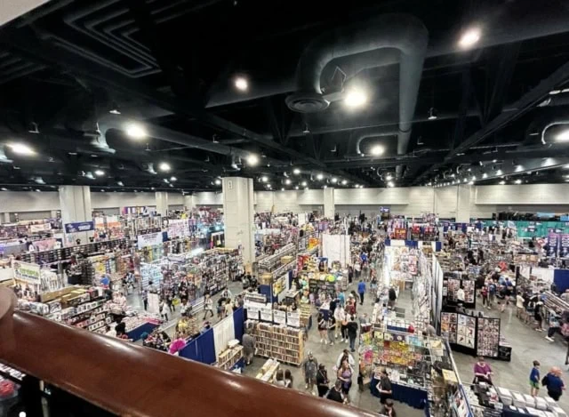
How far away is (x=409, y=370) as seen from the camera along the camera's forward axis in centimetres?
724

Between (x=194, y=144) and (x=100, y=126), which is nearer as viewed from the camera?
(x=100, y=126)

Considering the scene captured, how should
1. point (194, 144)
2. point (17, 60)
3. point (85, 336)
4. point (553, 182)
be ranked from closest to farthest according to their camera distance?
point (85, 336)
point (17, 60)
point (194, 144)
point (553, 182)

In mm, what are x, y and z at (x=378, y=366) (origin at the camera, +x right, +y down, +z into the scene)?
(2469, 4166, 7379)

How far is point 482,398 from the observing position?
18.9ft

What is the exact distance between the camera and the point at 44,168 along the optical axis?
12414mm

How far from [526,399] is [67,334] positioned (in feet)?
27.1

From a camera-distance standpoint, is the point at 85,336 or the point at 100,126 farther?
the point at 100,126

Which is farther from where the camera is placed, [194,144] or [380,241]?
[380,241]

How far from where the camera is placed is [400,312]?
10.1 metres

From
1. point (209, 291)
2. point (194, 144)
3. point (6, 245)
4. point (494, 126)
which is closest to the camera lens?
point (494, 126)

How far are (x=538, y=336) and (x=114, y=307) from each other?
50.3ft

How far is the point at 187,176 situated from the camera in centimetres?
1908

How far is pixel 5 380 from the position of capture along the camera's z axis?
1.00 metres

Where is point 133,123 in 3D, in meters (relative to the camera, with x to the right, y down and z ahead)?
(-2.86, -1.62, 5.32)

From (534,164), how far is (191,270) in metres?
16.0

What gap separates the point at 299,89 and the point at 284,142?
149 inches

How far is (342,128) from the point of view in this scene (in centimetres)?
684

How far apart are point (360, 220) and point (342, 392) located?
2773cm

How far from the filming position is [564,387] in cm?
747

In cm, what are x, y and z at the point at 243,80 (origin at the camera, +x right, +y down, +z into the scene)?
(-59, -184, 402)

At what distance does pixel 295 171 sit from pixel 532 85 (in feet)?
30.1

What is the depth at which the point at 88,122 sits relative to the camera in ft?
17.7
